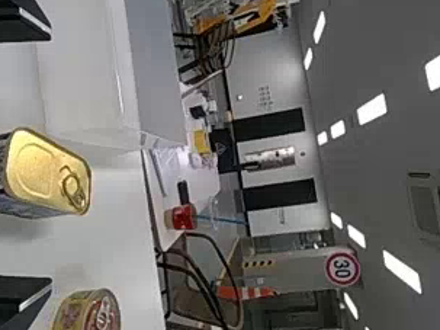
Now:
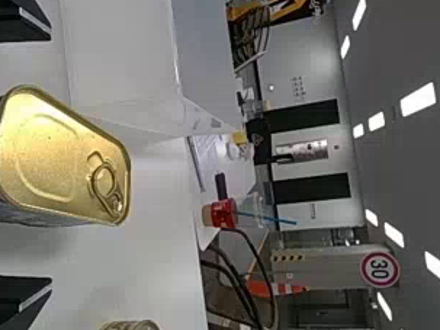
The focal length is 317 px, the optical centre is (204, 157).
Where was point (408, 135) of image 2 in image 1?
[365, 143]
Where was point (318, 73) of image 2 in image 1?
[284, 83]
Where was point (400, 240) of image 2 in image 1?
[361, 241]
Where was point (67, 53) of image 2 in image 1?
[43, 93]
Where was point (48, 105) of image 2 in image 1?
[35, 137]
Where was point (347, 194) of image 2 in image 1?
[314, 198]
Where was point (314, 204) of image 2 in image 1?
[282, 209]
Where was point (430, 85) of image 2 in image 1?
[381, 96]
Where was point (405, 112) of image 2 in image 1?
[362, 121]
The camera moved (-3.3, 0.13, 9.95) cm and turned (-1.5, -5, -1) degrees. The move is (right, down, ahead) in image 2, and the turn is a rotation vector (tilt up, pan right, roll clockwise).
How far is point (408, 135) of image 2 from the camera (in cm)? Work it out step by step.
In image 1: (365, 143)
Lens distortion: small
Without the rotation = (365, 143) rotated by (1.5, 5, 1) degrees = (402, 137)
Shift in x = 402 - 408 = -6 px, too small to triangulate
Depth by eye ≈ 456.0 cm
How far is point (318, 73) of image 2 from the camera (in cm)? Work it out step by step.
In image 1: (284, 83)
Lens distortion: small
Without the rotation = (284, 83) rotated by (1.5, 5, 1) degrees = (316, 74)
Shift in x = 316 - 318 = -2 px, too small to triangulate
Depth by eye ≈ 709.7 cm
